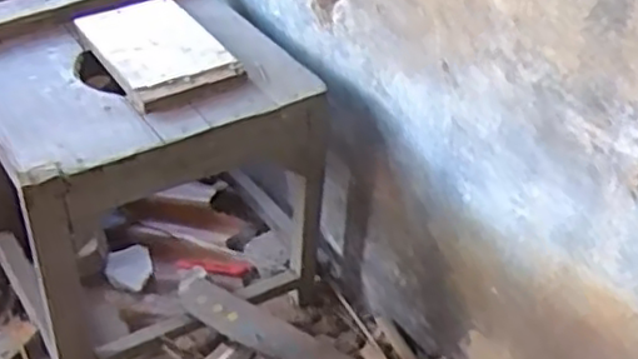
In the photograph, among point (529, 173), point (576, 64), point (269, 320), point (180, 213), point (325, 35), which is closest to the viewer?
point (576, 64)

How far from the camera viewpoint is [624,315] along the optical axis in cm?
94.5

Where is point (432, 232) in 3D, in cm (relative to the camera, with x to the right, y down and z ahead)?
(17.1, 7.9, 122.7)

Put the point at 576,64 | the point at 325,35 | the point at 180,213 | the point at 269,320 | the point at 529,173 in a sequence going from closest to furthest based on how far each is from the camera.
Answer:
the point at 576,64 → the point at 529,173 → the point at 325,35 → the point at 269,320 → the point at 180,213

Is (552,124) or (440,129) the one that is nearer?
(552,124)

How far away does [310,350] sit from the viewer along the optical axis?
1.257 m

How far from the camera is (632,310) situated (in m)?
0.938

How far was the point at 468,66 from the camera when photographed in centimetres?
94.9

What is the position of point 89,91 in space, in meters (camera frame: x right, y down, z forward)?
(-0.318, -0.122, 1.107)

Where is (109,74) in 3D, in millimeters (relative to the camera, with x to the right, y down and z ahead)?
(-296, -149, 1129)

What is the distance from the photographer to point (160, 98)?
3.537 ft

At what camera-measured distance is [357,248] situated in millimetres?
1375

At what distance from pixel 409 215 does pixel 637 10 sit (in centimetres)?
57.5

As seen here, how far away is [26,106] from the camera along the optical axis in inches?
43.50

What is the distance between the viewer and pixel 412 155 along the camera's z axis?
1.150m

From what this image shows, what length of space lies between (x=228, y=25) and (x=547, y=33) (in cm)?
56.0

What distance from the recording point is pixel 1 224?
132.9 cm

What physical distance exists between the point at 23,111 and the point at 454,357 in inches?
28.51

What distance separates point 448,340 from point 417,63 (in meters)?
0.453

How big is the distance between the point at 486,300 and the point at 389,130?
0.912 ft

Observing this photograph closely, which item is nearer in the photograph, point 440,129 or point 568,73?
point 568,73

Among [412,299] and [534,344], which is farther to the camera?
[412,299]

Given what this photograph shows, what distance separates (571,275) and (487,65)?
10.59 inches
